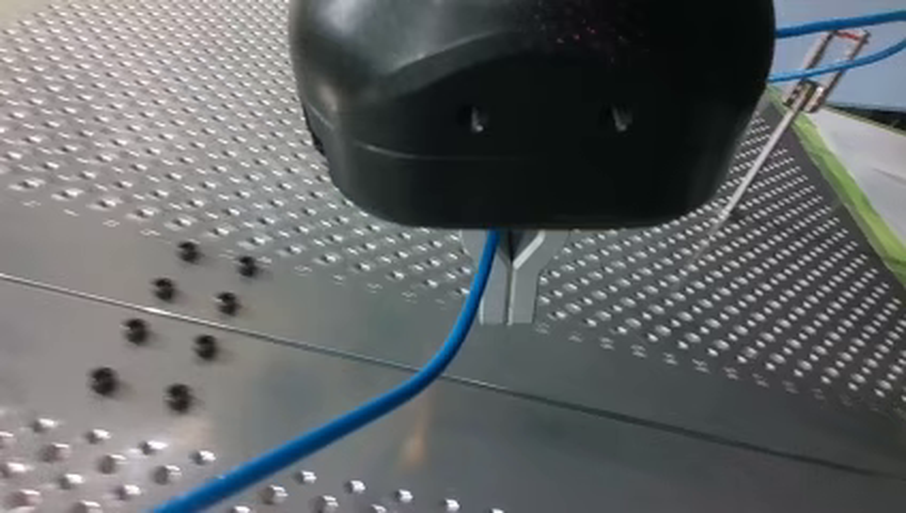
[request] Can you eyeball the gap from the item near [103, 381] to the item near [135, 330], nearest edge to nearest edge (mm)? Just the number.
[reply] 22
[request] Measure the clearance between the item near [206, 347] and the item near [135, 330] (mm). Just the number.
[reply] 21
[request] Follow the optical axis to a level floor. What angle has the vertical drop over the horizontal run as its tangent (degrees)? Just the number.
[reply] 35
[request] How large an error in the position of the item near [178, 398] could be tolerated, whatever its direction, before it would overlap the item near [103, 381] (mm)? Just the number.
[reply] 19
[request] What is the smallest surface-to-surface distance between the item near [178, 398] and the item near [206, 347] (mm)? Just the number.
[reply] 22
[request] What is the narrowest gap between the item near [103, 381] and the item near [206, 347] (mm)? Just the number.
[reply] 33
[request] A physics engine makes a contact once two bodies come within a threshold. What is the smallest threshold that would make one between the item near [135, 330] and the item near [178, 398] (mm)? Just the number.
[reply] 32
